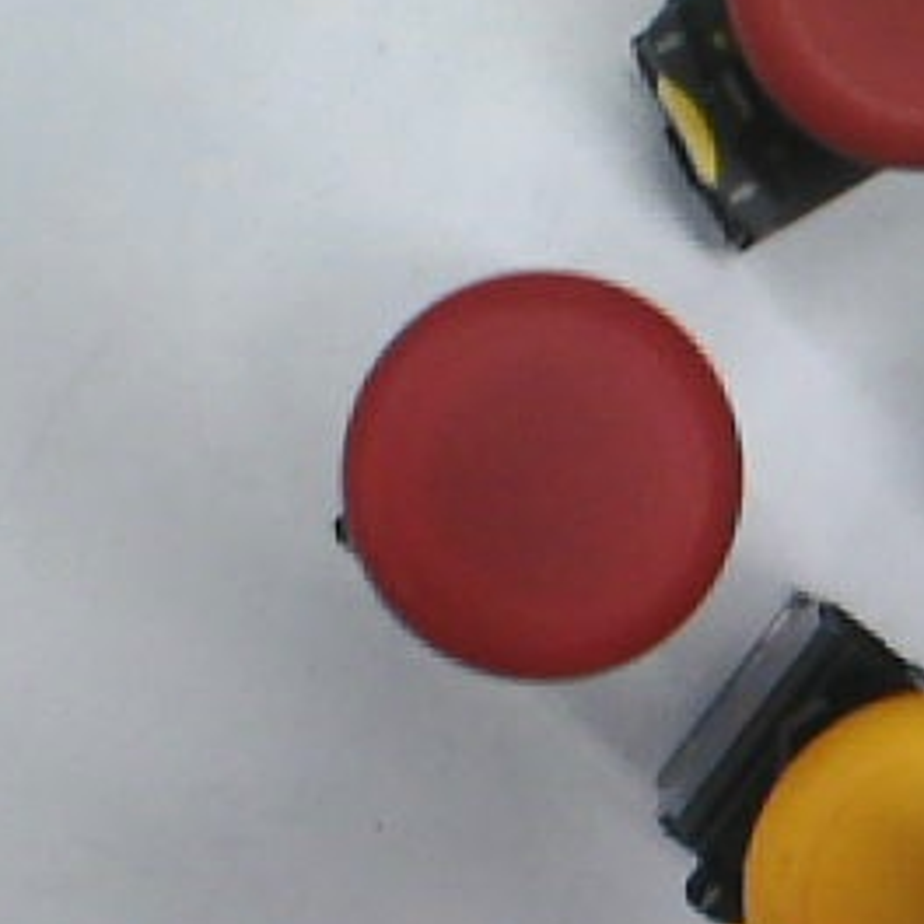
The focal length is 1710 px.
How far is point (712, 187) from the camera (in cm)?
19.9
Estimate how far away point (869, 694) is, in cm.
20.7
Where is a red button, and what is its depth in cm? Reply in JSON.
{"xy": [540, 470], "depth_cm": 16.2}
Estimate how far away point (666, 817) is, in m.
0.229
